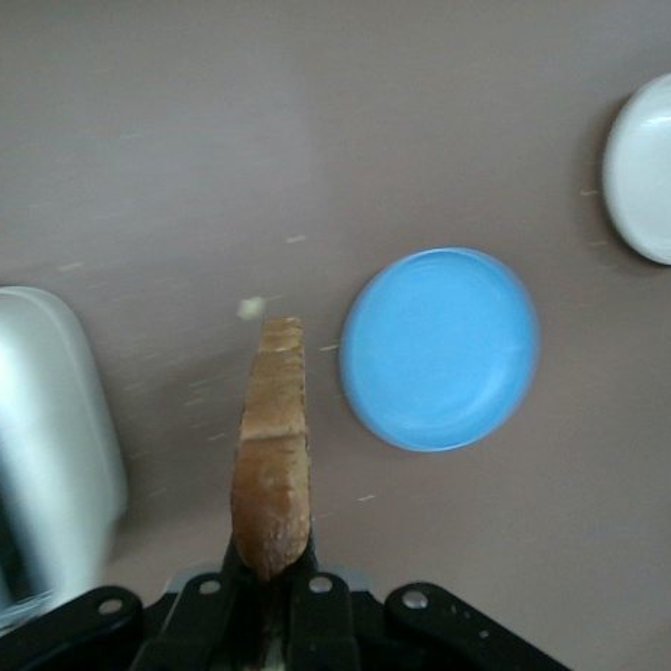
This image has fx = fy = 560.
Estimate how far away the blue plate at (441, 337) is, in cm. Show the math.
Physical size ≈ 19.8 cm
Edge pixels: (438, 249), (438, 450)
Size in the image = 450 − 249 = 201 px
Distance from the camera = focal length × physical size ÷ size in the image = 560 × 19.8 ÷ 201 = 55.2 cm
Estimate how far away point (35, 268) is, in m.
0.468
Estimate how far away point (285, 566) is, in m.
0.132
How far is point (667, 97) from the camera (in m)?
0.580
